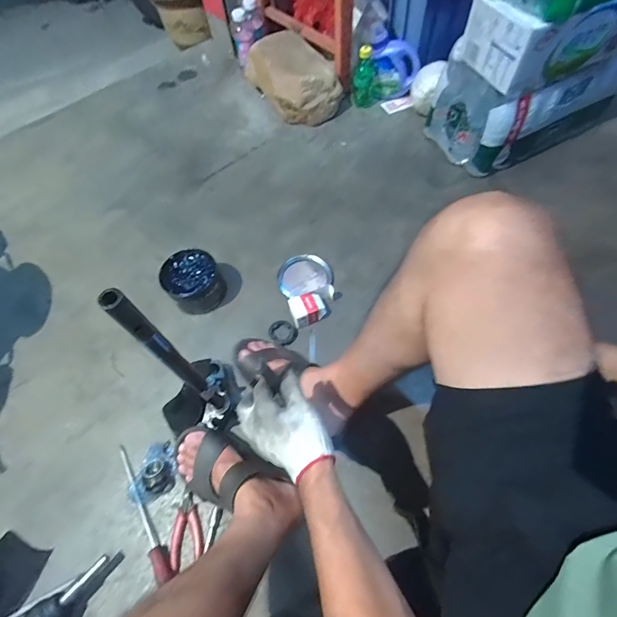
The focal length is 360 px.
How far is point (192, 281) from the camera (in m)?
0.791
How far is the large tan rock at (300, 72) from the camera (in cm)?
115.3
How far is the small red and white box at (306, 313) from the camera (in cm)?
79.0
